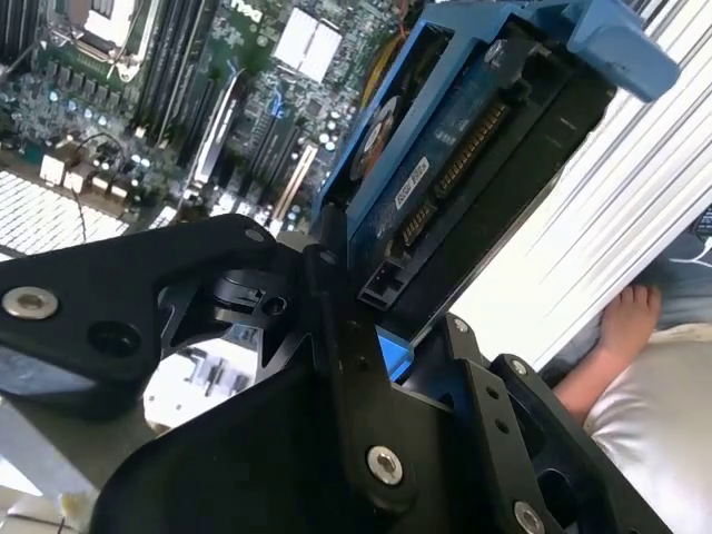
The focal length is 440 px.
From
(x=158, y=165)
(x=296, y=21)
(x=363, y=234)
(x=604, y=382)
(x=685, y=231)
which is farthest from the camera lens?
(x=604, y=382)

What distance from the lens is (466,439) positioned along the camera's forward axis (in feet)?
0.271

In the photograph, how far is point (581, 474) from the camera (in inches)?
3.55

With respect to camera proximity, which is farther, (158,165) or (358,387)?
(158,165)

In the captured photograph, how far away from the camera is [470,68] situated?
10.5 cm

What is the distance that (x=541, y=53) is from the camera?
3.42 inches

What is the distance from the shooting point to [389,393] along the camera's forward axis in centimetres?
7.8

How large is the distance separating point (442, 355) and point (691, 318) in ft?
3.367

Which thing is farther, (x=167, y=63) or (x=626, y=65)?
(x=167, y=63)

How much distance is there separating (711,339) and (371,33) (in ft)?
3.054

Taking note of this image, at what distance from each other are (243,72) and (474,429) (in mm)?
327

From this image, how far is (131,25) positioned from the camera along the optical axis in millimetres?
353

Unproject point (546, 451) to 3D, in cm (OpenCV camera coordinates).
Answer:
(4.3, 4.2, 9.8)

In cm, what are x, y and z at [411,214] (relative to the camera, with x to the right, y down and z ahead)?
(1.3, -1.2, 10.6)

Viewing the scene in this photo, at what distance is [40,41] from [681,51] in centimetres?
55.5

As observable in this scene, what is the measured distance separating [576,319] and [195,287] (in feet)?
1.838

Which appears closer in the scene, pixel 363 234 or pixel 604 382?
pixel 363 234

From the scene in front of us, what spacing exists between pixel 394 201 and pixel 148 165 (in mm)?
368

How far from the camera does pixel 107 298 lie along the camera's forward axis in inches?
2.76

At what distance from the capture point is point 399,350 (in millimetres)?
114

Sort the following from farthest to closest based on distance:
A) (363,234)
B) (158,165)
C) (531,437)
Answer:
(158,165) > (363,234) > (531,437)

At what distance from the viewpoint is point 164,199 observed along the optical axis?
43.6 cm

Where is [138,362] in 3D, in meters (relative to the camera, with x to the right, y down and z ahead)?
(-0.032, 0.014, 0.064)
